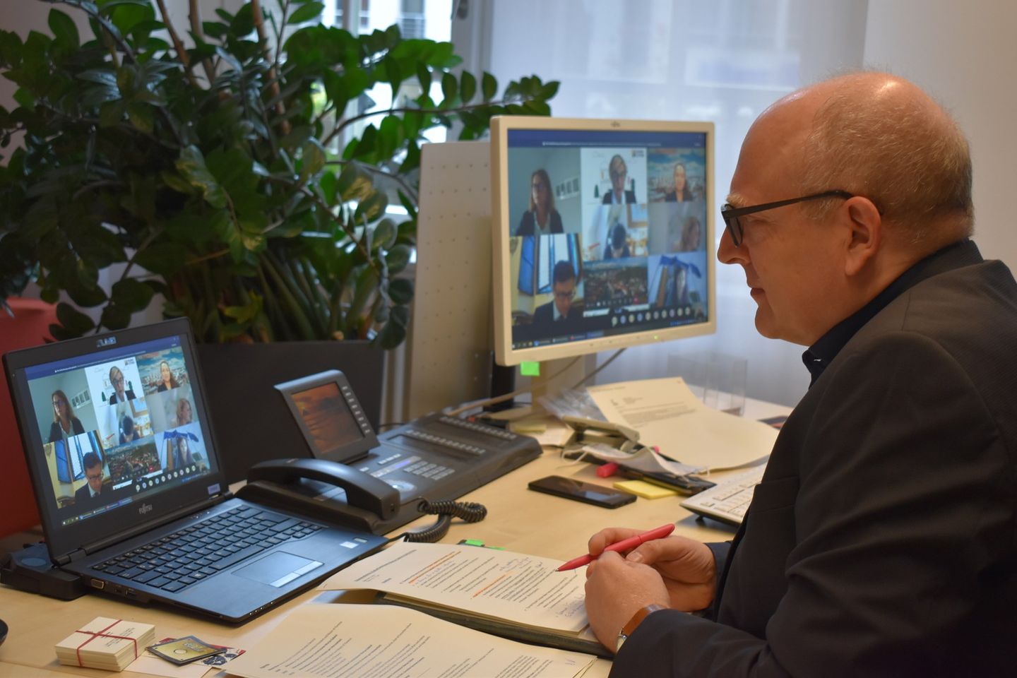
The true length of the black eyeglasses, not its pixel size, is 0.4 feet.
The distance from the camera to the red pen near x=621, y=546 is 4.9 feet.
